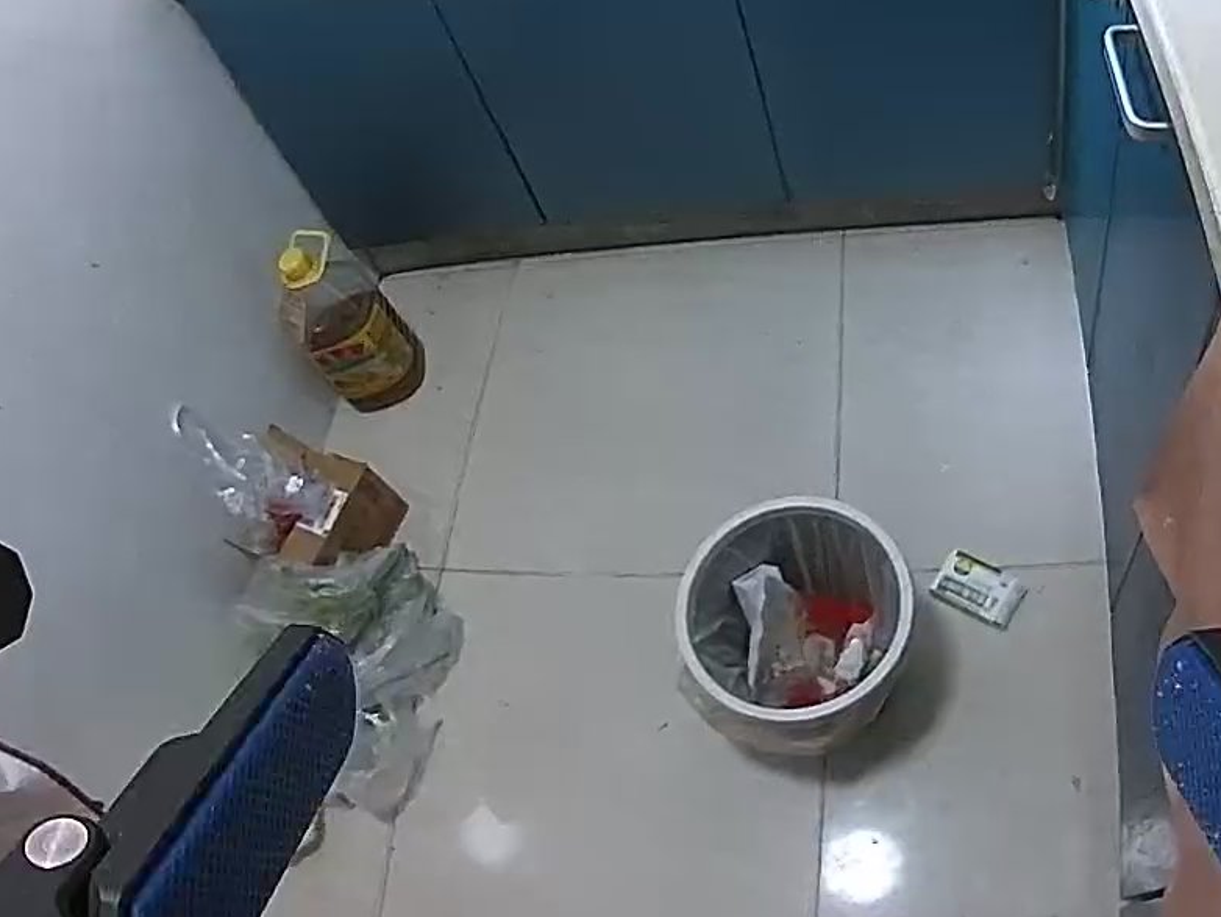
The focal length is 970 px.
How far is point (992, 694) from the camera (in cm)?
112.4
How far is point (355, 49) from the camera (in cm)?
128.8
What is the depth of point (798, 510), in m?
1.047
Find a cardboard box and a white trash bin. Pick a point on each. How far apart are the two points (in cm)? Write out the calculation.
Cardboard box: pixel (364, 514), depth ≈ 136.8 cm
White trash bin: pixel (823, 542), depth ≈ 107.6 cm
Offset in the image plane ≈ 66.7 cm
Depth offset = 136.8 - 107.6 = 29.2 cm
Total distance = √(offset in the image plane² + depth offset²) = √(66.7² + 29.2²) = 72.8 cm
